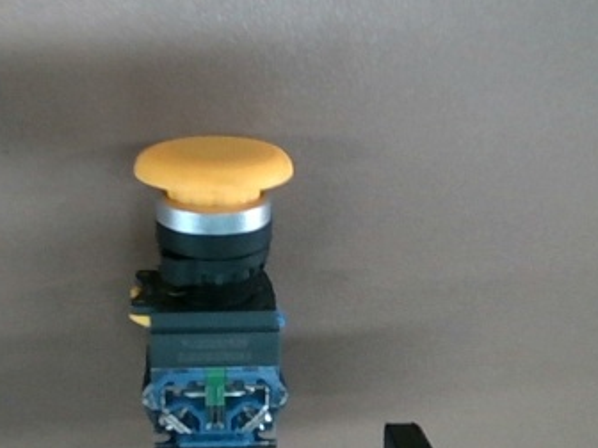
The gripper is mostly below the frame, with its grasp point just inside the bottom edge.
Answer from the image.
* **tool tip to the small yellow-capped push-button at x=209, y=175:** 6.3 centimetres
